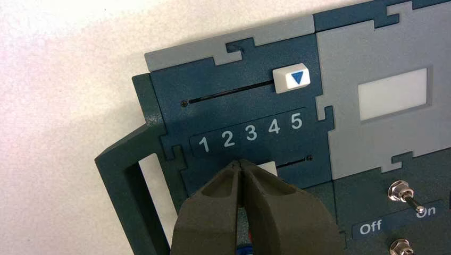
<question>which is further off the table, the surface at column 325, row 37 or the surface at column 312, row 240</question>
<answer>The surface at column 312, row 240</answer>
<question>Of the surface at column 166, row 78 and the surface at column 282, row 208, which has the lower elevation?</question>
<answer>The surface at column 166, row 78</answer>
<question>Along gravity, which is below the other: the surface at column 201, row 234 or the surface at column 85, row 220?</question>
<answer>The surface at column 85, row 220</answer>
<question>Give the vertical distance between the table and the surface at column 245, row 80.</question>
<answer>3.4 inches</answer>
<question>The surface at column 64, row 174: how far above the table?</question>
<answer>0.0 inches</answer>
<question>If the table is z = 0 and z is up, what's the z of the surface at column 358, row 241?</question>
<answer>3.4 inches</answer>
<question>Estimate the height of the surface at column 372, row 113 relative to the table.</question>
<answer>3.4 inches</answer>
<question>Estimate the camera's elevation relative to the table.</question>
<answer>8.7 inches</answer>
